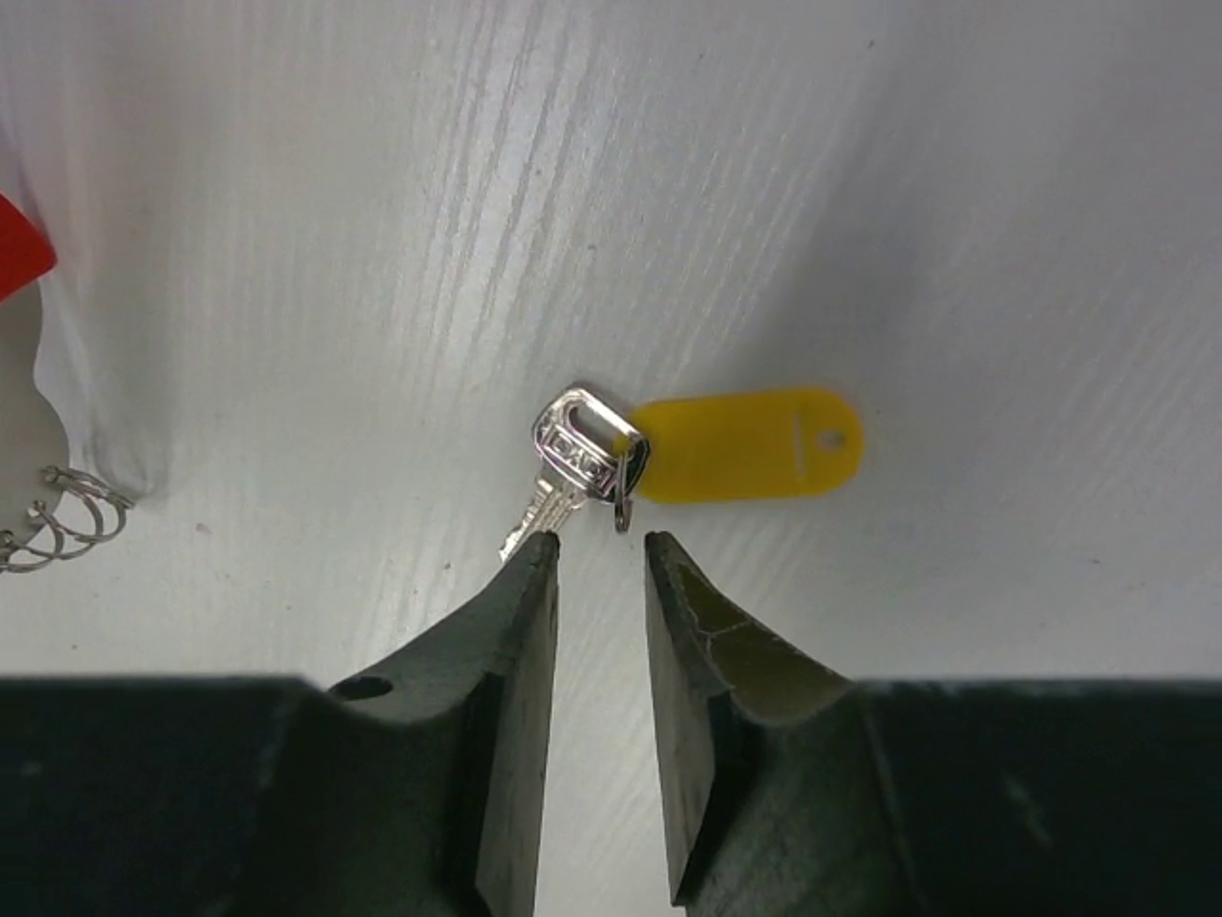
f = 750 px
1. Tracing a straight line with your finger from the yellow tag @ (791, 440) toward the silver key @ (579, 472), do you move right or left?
Left
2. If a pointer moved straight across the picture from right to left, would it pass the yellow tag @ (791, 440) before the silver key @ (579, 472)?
Yes
